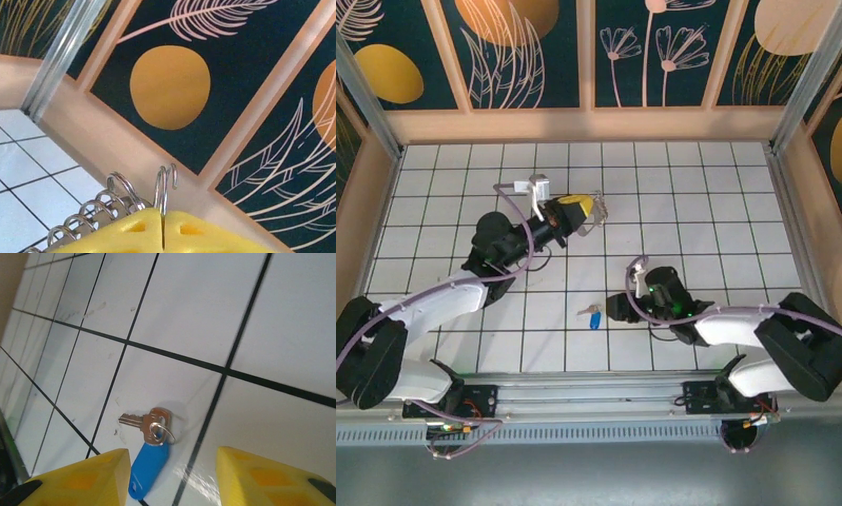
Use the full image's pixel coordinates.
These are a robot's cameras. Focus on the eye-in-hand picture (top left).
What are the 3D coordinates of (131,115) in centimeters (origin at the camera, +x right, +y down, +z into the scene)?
(-8.1, -2.5, 77.9)

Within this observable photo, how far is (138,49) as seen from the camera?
0.758 meters

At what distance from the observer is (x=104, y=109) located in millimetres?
800

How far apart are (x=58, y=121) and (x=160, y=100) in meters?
0.264

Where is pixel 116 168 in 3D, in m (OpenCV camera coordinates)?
(-0.115, 0.092, 0.801)

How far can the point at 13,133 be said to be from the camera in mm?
682

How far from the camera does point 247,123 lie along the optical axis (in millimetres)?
698

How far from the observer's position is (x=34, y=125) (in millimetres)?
758

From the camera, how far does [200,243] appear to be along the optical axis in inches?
2.95

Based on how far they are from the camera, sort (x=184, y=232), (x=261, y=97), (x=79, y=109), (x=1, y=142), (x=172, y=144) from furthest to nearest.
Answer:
(x=79, y=109)
(x=172, y=144)
(x=261, y=97)
(x=1, y=142)
(x=184, y=232)

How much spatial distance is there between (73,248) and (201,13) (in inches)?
27.05

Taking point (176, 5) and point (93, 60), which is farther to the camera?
point (93, 60)

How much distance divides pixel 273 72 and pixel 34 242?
494 mm

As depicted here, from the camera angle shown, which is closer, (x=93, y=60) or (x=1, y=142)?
(x=1, y=142)

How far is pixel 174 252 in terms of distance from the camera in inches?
2.81

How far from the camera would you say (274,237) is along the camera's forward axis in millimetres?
697

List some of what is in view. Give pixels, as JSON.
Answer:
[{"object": "thin silvery wire keyring", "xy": [164, 185]}]

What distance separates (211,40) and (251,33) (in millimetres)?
80
